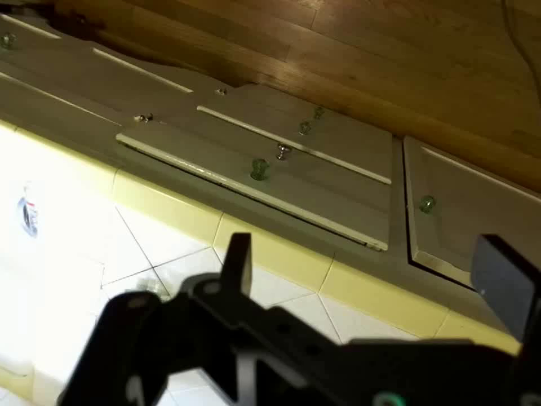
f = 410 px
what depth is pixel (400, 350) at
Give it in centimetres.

about 9.3 centimetres

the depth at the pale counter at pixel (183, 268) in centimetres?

about 59.3 centimetres

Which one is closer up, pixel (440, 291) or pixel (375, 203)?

pixel (440, 291)

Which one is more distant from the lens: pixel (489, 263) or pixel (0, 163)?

pixel (0, 163)

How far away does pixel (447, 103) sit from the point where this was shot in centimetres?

about 121.9 centimetres

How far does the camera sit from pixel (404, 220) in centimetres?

about 72.9 centimetres

